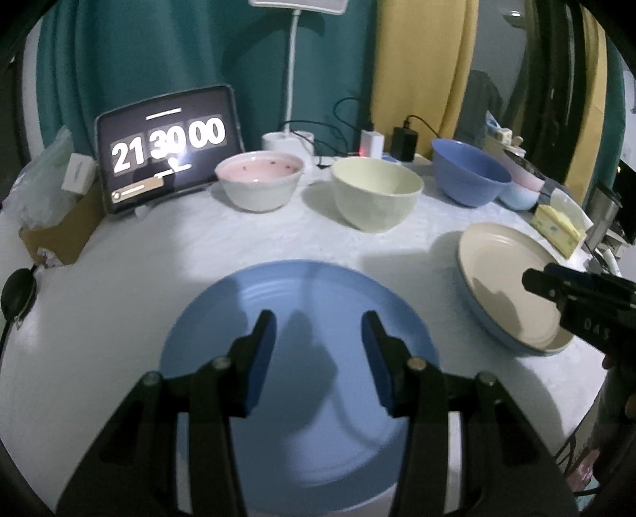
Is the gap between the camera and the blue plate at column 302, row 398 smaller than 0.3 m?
Yep
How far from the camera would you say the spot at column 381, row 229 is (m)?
0.287 m
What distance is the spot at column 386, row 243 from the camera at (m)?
0.281 m
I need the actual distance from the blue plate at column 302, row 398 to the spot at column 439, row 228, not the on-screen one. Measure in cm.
28.6 cm
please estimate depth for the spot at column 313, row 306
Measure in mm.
202 mm
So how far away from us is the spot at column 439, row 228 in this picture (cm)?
31.6 cm
